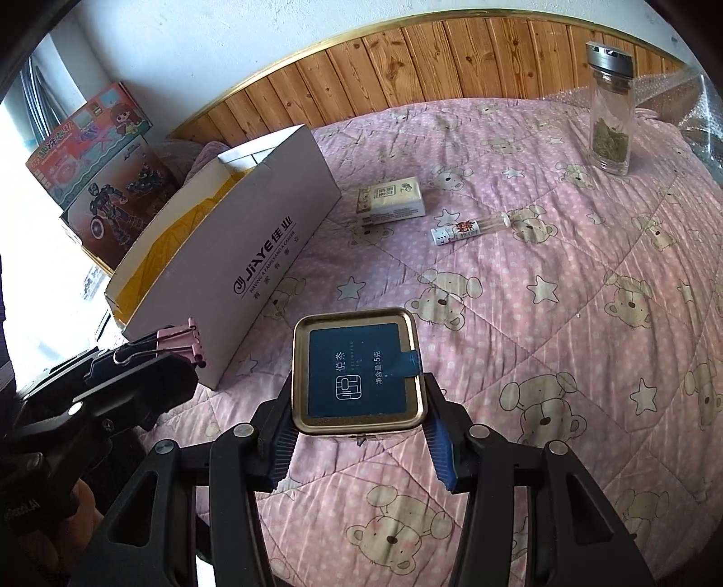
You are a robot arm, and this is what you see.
Prompt: For point (x=408, y=498) and point (x=480, y=337), whose distance to the camera is larger? Reply in plain English.
Response: I think point (x=480, y=337).

Prompt: Tell me the distance from the viewpoint to point (x=424, y=417). Round it. Reply in plain English.
Response: I'd estimate 9 centimetres.

Prompt: If you measured from the camera, would point (x=595, y=371) or point (x=255, y=483) be closer? Reply in plain English.
Response: point (x=255, y=483)

Prompt: In terms of depth, which comes first from the camera: point (x=182, y=218) or point (x=311, y=466)? Reply in plain English.
Response: Closer: point (x=311, y=466)

